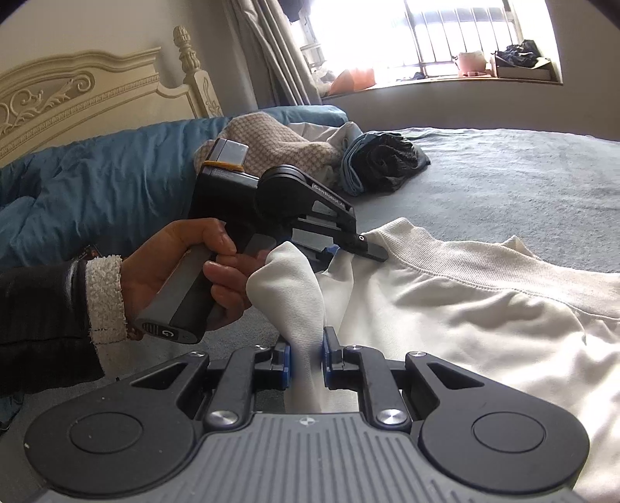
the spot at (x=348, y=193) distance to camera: 52.0 centimetres.
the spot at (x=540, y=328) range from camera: 17.0 centimetres.
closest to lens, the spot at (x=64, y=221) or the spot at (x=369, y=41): The spot at (x=64, y=221).
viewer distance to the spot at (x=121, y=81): 80.6 centimetres.
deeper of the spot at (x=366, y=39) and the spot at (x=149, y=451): The spot at (x=366, y=39).
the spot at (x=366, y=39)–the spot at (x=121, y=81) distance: 179.0 centimetres.
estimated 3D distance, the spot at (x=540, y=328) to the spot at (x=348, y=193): 41.1 centimetres.
